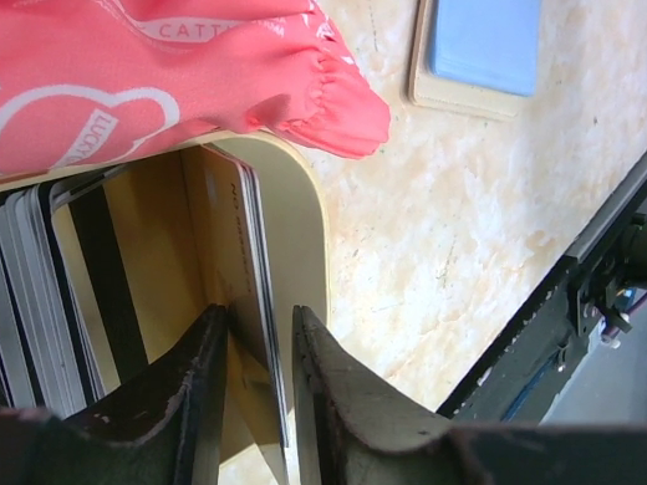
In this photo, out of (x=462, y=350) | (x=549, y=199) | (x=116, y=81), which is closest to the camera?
(x=116, y=81)

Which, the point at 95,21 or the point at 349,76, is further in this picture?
the point at 349,76

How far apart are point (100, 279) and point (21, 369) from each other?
0.028 m

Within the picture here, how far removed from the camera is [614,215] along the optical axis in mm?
497

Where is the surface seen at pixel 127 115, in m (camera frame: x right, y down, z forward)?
(-0.033, -0.022, 0.088)

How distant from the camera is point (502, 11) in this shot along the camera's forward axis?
280 millimetres

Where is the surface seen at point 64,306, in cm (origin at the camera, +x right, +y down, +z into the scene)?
(-6.4, 1.6, 12.5)

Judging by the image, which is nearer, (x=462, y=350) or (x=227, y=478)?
(x=227, y=478)

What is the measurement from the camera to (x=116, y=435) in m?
0.063

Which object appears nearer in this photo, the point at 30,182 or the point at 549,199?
the point at 30,182

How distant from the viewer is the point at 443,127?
28.4cm

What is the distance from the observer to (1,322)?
116mm

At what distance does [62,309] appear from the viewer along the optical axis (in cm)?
12.5

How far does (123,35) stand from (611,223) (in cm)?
49.0

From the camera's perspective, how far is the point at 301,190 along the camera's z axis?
0.166m

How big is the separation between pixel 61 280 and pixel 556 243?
385 mm

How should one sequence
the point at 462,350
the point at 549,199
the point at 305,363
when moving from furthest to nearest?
the point at 549,199, the point at 462,350, the point at 305,363

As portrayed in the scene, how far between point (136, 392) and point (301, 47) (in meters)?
0.077

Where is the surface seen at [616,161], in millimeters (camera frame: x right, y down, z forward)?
(242, -68, 479)

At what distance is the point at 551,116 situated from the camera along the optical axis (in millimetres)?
370

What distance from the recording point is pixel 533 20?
30.5cm

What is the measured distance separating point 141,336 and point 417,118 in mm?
178

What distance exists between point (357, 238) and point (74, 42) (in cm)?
18.0
